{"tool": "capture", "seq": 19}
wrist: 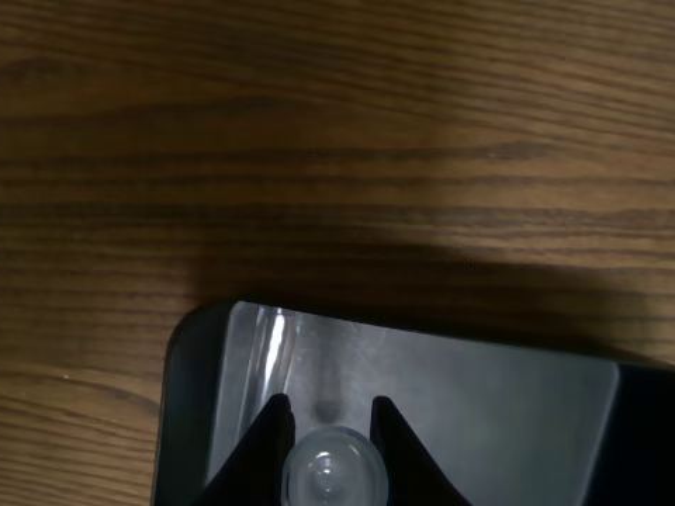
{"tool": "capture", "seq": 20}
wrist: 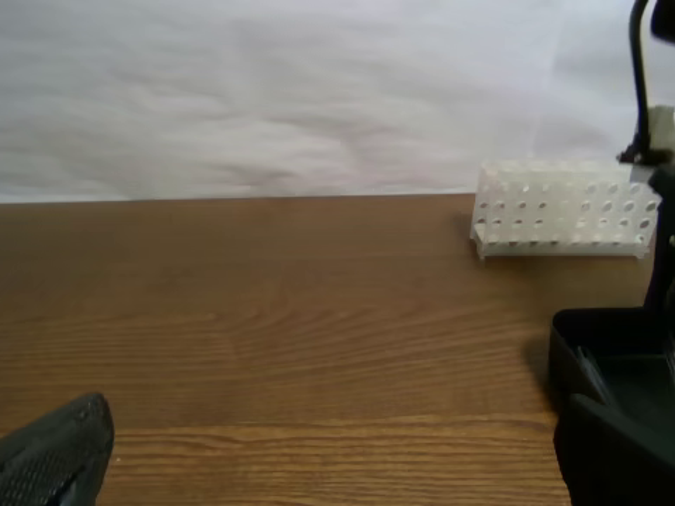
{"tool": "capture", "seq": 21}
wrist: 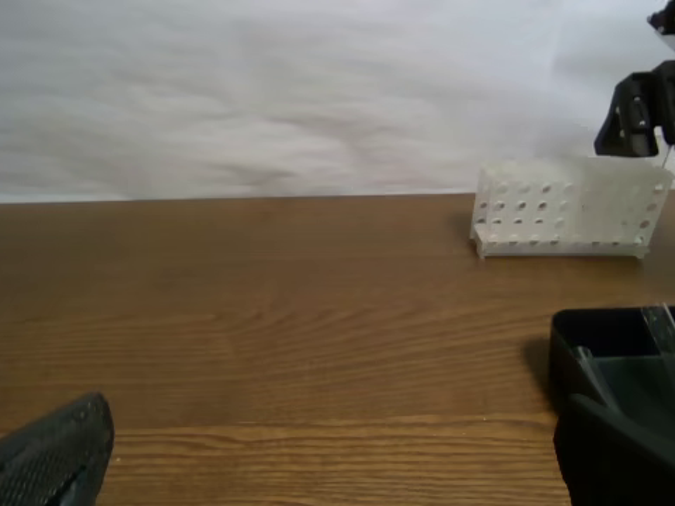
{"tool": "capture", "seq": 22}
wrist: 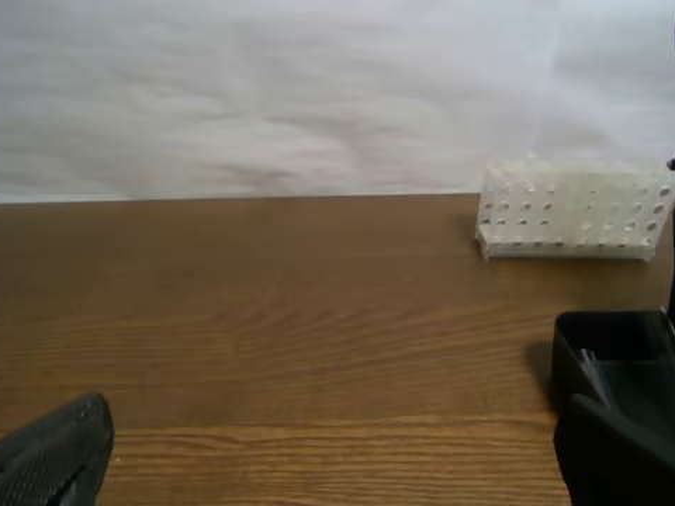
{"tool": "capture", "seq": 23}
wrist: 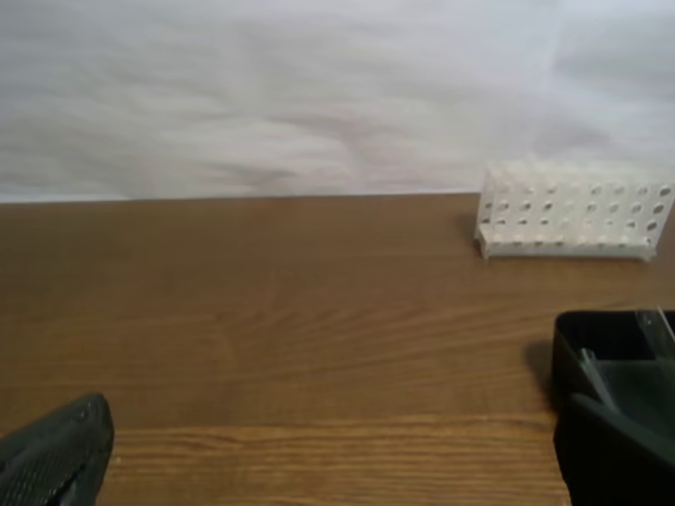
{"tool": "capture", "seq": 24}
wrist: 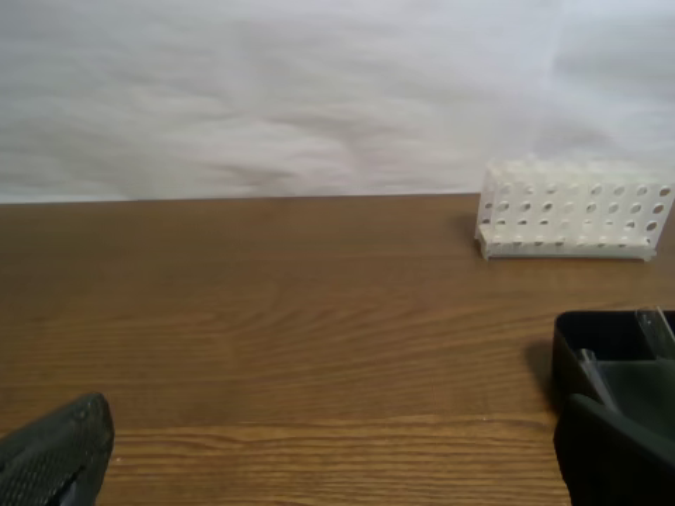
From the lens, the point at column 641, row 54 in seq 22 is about 55.8 centimeters away.
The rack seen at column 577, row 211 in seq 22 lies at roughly 46.3 centimeters from the camera.
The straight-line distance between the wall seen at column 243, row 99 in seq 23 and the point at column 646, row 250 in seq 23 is 49.1 centimeters.
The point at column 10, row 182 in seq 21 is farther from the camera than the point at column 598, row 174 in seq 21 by 16.1 centimeters.
